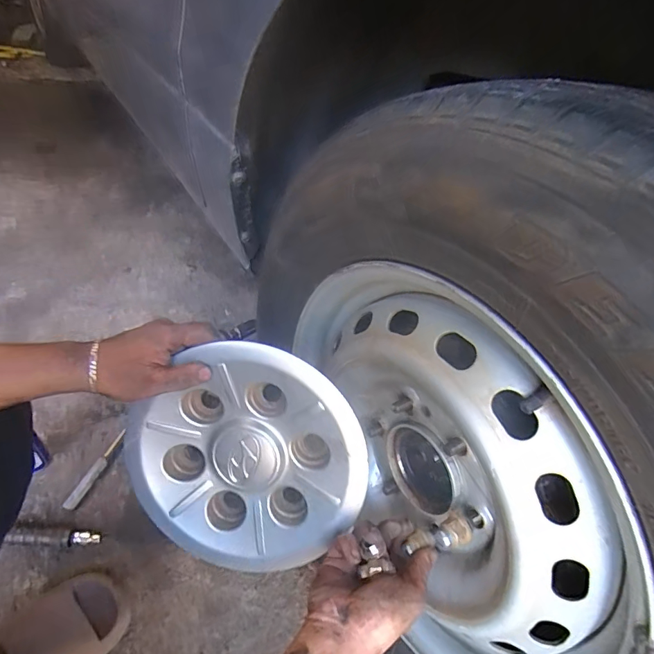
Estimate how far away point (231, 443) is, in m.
0.440
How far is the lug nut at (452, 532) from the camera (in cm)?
37.7
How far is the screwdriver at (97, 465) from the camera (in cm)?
79.1
